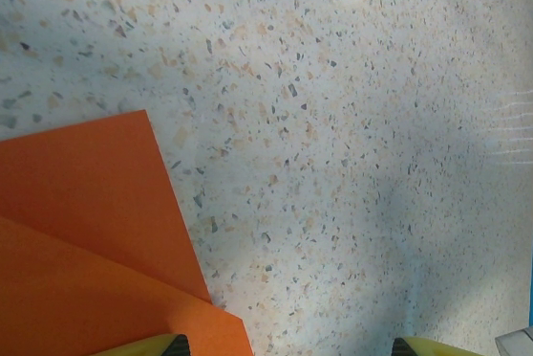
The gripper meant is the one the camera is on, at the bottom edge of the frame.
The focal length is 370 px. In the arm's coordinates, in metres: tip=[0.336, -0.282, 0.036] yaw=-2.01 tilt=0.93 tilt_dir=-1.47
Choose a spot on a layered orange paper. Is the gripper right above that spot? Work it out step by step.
Layered orange paper: pixel (74, 236)
Where the gripper would land: (229, 331)
Error right in the picture ≈ -0.041 m
Error up in the picture ≈ 0.031 m
Picture right, in the arm's axes = (cos(yaw), sin(yaw)) = (cos(-2.01), sin(-2.01)) = (-0.425, -0.905)
Picture up, in the arm's axes = (-sin(yaw), cos(yaw)) = (0.905, -0.425)
Move = error right × picture right + error up × picture up = -0.041 × (-0.425, -0.905) + 0.031 × (0.905, -0.425) = (0.045, 0.024) m
Target = tip + move = (0.336, -0.282) + (0.045, 0.024) = (0.381, -0.258) m
Length of the move = √(0.045² + 0.024²) = 0.051 m
Lined up (within 0.02 m)? 0.051 ≥ 0.02, so no
